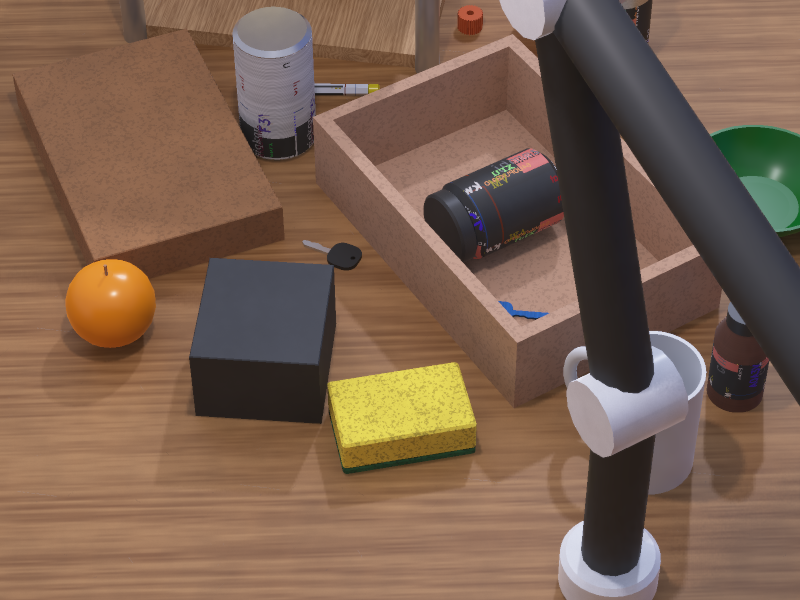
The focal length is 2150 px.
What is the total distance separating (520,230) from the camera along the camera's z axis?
1.74 m

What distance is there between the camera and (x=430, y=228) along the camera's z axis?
1.69 m

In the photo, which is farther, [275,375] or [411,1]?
[411,1]

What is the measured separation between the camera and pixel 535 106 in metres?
1.84

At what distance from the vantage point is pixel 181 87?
1859 millimetres

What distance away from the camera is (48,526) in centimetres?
158.0

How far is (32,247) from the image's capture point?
5.841ft

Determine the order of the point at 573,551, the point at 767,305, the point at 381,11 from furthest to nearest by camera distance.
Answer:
1. the point at 381,11
2. the point at 573,551
3. the point at 767,305

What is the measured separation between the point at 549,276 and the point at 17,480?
0.46m

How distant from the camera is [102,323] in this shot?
1660 mm

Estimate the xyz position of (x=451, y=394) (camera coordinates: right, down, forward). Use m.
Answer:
(0.039, 0.071, 1.622)

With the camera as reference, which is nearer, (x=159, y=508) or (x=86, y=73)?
(x=159, y=508)

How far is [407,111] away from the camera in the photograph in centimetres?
182.0

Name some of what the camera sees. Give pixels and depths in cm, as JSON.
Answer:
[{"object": "box", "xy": [148, 156], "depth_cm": 179.9}, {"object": "gear", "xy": [470, 20], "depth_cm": 195.5}]

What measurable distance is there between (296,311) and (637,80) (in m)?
0.49

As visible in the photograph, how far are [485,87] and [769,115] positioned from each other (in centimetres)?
25.4

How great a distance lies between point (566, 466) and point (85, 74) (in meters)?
0.57

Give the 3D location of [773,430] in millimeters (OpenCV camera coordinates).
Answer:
(285, 100, 1640)
